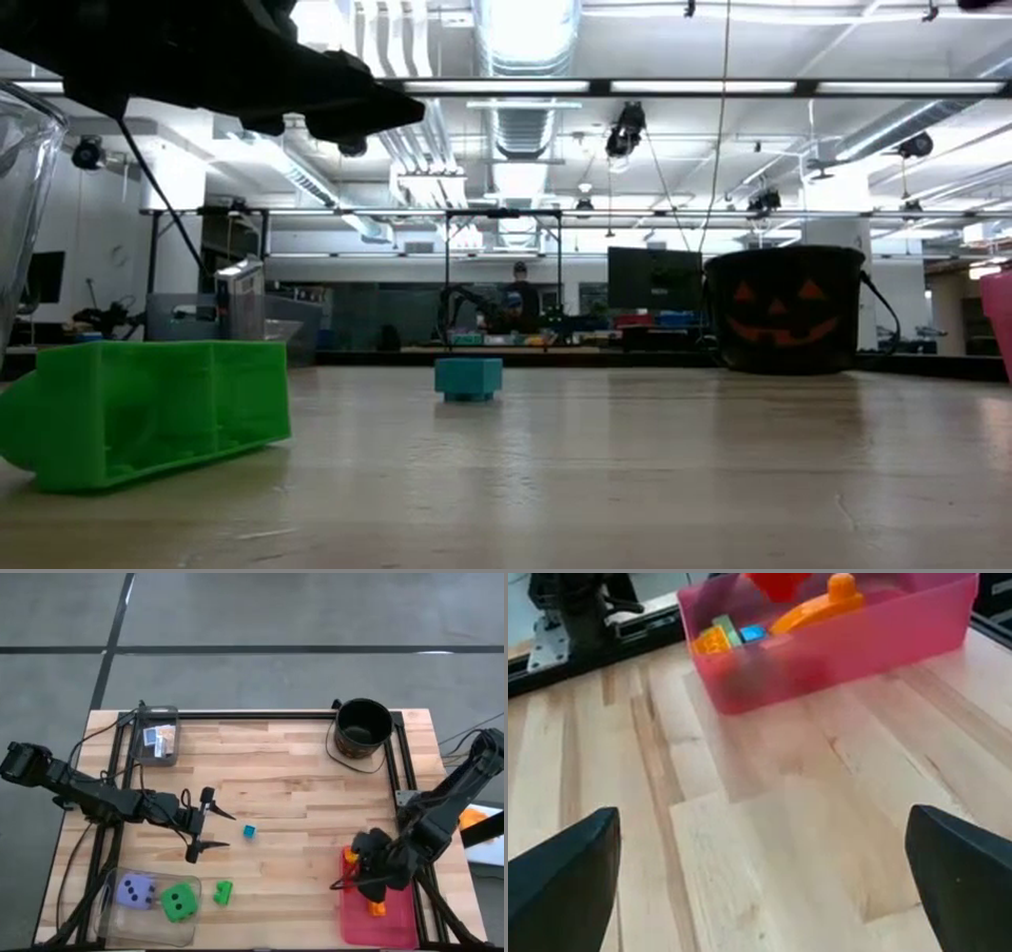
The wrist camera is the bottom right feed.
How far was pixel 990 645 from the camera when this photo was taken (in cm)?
45.7

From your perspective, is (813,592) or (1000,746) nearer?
(1000,746)

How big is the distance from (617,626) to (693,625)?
0.114m

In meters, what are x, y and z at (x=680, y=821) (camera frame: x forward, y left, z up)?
(0.360, 0.058, -0.042)

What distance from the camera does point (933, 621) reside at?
436 millimetres

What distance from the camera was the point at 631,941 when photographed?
0.291m

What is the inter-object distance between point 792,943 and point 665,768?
7.45 inches

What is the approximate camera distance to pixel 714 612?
1.825 feet

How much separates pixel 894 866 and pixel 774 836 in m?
0.077

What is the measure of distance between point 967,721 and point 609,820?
0.344m

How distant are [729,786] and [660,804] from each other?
5.3cm

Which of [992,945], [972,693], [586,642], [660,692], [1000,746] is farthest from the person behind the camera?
[586,642]

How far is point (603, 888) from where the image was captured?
0.094 m

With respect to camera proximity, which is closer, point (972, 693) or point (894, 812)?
point (894, 812)

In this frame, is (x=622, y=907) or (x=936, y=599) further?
(x=936, y=599)

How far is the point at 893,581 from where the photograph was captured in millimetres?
564

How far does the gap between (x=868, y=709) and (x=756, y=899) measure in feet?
0.639

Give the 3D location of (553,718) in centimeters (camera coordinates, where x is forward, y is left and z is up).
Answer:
(50.9, 21.5, 4.5)

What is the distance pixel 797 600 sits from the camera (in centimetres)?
57.6

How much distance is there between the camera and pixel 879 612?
0.416 metres

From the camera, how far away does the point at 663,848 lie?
34.3 centimetres

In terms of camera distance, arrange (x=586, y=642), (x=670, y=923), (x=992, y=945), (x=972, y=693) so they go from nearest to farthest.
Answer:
(x=992, y=945) < (x=670, y=923) < (x=972, y=693) < (x=586, y=642)

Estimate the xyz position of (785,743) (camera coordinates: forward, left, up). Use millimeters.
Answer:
(407, -20, 15)
